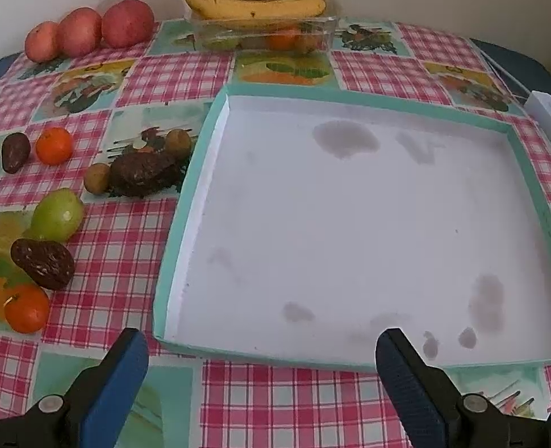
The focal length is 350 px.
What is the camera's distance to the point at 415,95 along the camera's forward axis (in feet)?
1.109

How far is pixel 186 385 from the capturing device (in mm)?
187

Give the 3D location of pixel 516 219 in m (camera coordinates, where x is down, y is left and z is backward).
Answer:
(-0.006, -0.213, -0.255)

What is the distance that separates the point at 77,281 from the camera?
0.223 metres

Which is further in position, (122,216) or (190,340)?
(122,216)

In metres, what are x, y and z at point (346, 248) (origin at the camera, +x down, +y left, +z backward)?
(0.016, -0.049, -0.238)

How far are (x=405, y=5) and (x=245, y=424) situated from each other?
59.1 cm

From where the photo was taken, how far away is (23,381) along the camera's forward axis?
0.175 metres

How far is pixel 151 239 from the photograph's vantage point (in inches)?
9.60

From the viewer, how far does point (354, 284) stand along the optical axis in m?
0.223

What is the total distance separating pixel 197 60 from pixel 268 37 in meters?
0.091

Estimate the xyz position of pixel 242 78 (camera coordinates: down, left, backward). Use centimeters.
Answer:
(-15.6, 3.4, -35.0)

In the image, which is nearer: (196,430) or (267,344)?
(196,430)

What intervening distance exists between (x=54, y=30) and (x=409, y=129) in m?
0.524

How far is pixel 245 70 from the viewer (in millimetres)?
362

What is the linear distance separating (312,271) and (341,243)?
3.0 centimetres

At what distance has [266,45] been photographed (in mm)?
389

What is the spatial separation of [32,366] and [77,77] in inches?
14.37

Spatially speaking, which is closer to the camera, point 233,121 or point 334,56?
point 233,121

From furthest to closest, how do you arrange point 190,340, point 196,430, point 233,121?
1. point 233,121
2. point 190,340
3. point 196,430

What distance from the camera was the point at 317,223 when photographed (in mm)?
249

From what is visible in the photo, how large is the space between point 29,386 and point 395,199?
303 mm

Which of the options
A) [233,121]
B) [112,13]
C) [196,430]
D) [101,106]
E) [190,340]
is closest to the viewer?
[196,430]
